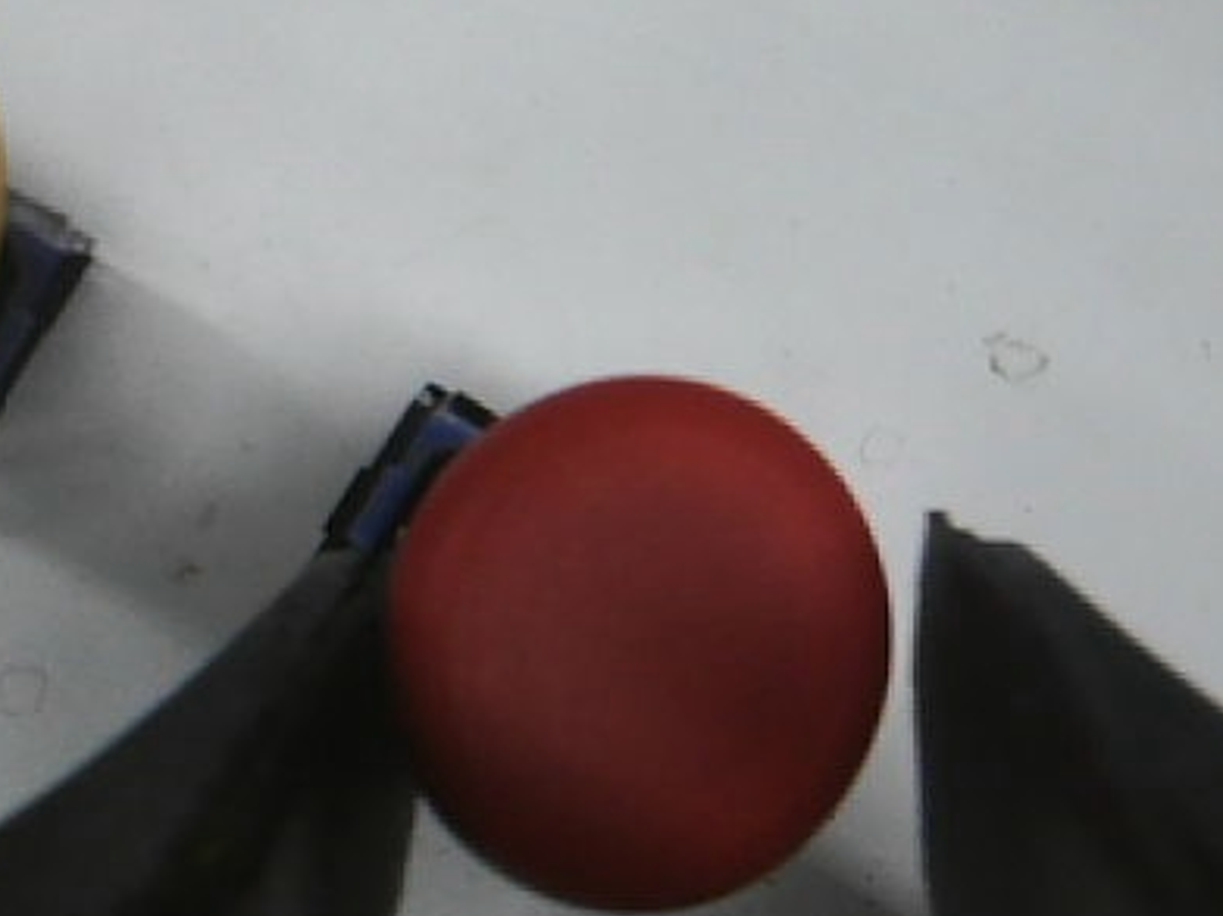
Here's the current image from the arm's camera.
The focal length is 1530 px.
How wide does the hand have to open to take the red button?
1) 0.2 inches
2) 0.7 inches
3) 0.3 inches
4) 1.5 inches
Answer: 4) 1.5 inches
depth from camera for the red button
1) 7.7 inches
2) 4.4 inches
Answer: 2) 4.4 inches
